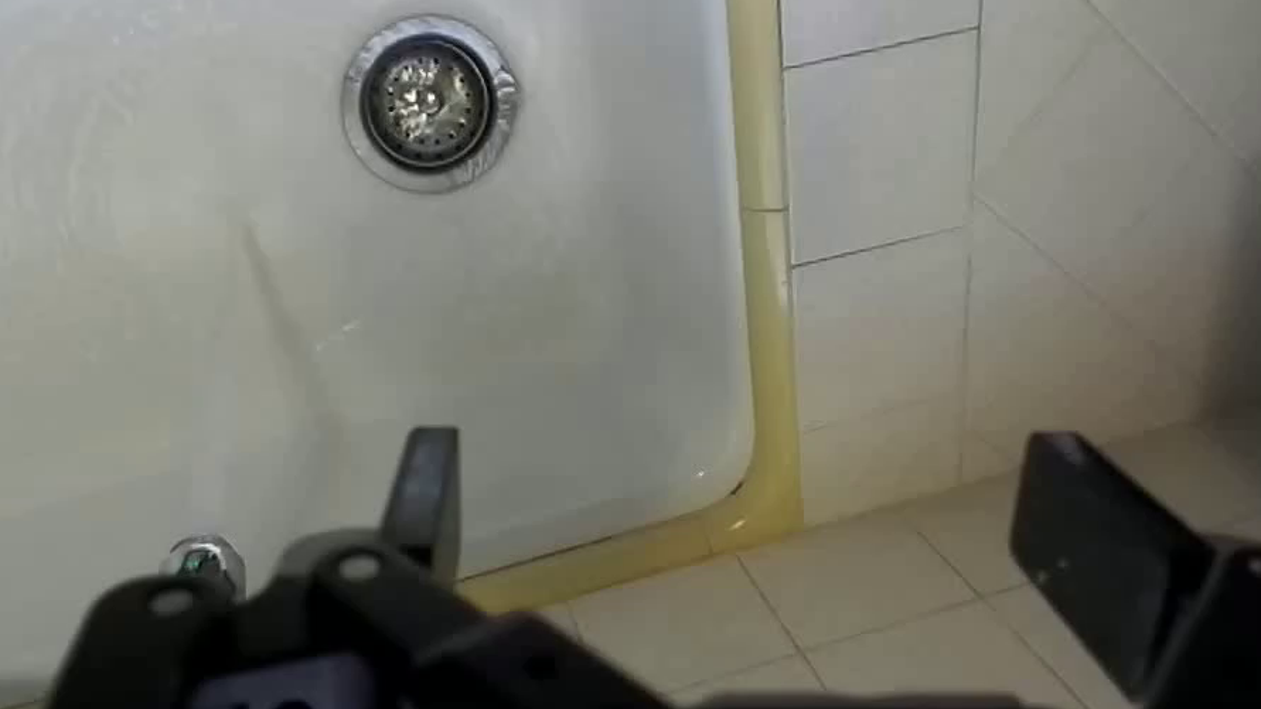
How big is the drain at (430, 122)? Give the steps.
Real span ≈ 11.0 cm
Endpoints: (430, 17), (430, 191)
Span in the image = 191 - 17 = 174 px
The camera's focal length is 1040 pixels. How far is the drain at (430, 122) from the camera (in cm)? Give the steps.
Depth = focal length × real span / span in the image = 1040 × 11.0 / 174 = 65.7 cm
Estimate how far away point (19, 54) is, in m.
0.597
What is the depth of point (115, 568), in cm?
65.1
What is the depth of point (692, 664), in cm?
57.3
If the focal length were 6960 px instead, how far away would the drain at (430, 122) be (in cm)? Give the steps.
Depth = focal length × real span / span in the image = 6960 × 11.0 / 174 = 440.0 cm
